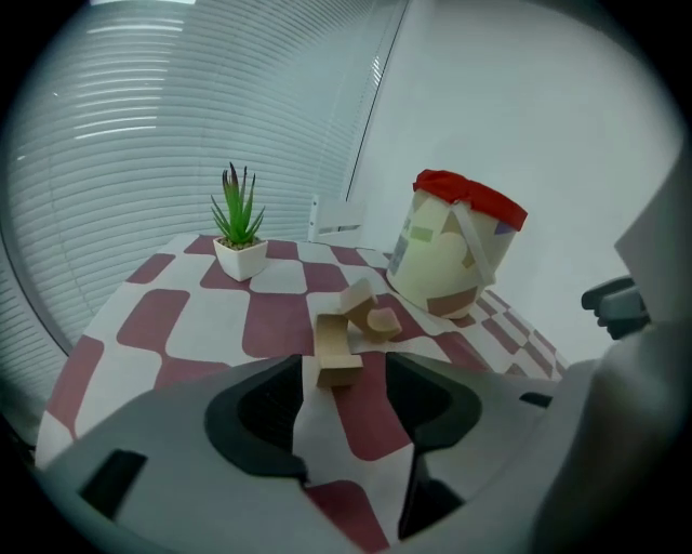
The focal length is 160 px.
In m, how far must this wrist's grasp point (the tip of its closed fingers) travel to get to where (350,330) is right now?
0.057

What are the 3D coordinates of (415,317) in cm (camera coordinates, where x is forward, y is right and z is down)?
(21.5, 9.6, 5.7)

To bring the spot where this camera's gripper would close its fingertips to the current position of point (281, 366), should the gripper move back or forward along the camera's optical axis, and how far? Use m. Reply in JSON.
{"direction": "back", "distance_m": 0.034}

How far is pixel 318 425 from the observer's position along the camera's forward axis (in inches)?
3.31

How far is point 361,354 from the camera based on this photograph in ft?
0.473

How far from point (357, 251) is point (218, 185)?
0.394 m

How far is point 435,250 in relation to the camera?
0.203m

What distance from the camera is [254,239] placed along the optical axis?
0.638 ft

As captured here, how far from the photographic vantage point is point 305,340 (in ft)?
0.469

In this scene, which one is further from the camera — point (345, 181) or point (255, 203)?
point (345, 181)

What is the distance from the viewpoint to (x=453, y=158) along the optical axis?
0.592 m

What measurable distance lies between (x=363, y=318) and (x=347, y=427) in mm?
84

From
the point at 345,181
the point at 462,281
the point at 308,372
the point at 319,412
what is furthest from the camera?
the point at 345,181

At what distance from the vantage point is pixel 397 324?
155mm

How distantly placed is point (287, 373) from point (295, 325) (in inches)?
3.28

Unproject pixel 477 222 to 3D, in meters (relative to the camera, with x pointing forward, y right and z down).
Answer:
(0.160, 0.157, -0.065)

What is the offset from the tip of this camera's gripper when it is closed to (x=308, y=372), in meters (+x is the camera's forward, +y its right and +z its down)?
(0.007, -0.038, 0.023)

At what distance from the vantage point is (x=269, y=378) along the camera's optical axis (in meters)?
0.062

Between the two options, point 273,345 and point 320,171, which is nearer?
point 273,345

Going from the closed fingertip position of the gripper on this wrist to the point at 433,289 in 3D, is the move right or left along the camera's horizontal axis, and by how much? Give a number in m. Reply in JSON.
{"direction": "right", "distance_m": 0.116}

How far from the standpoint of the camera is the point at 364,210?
768mm

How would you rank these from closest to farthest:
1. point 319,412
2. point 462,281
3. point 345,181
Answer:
point 319,412
point 462,281
point 345,181

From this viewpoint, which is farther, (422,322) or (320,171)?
(320,171)

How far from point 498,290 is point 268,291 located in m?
0.907

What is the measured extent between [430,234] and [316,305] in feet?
0.579

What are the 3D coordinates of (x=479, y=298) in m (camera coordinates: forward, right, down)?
(0.338, 0.328, 0.053)

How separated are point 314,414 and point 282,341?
2.65 inches
